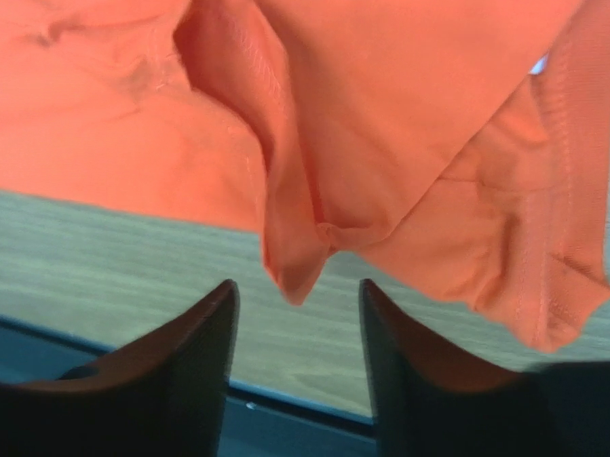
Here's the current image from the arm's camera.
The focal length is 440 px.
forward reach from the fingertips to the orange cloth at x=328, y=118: 0.081 m
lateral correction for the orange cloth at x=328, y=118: 0.012 m right
